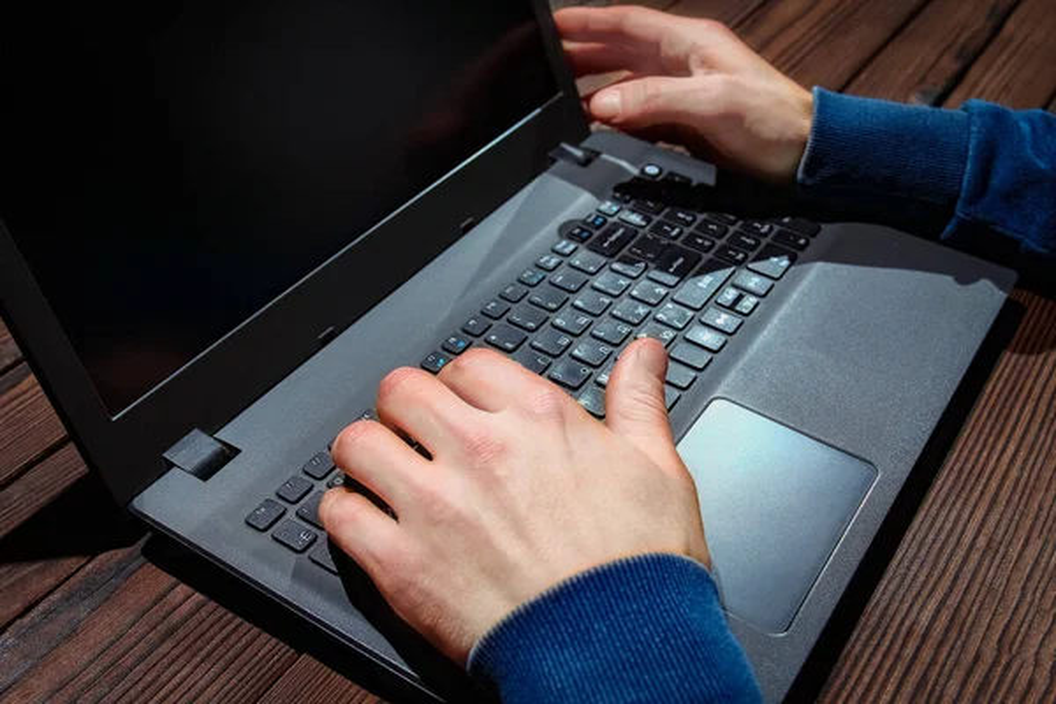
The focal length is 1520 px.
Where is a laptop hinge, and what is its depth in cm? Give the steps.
Location: (199, 454)
Edge pixels: (164, 454), (236, 453)
Apparent span = √((236 − 164)² + (454 − 453)²) = 72 px
Physical span ≈ 2.7 cm
Distance = focal length × physical span ÷ apparent span = 1520 × 2.7 ÷ 72 = 57.0 cm
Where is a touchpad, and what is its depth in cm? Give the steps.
Location: (770, 509)
Edge pixels: (752, 412), (787, 629)
Apparent span = √((787 − 752)² + (629 − 412)²) = 220 px
Physical span ≈ 8.0 cm
Distance = focal length × physical span ÷ apparent span = 1520 × 8.0 ÷ 220 = 55.3 cm
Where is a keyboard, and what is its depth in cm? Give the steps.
Location: (594, 317)
Edge pixels: (250, 518), (810, 222)
Apparent span = √((810 − 250)² + (518 − 222)²) = 633 px
Physical span ≈ 26.5 cm
Distance = focal length × physical span ÷ apparent span = 1520 × 26.5 ÷ 633 = 63.6 cm
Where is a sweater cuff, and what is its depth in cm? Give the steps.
Location: (884, 152)
Edge pixels: (806, 146), (967, 159)
Apparent span = √((967 − 806)² + (159 − 146)²) = 162 px
Physical span ≈ 7.3 cm
Distance = focal length × physical span ÷ apparent span = 1520 × 7.3 ÷ 162 = 68.5 cm
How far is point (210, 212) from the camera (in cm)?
57.2
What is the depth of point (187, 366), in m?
0.57
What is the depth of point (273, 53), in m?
0.59
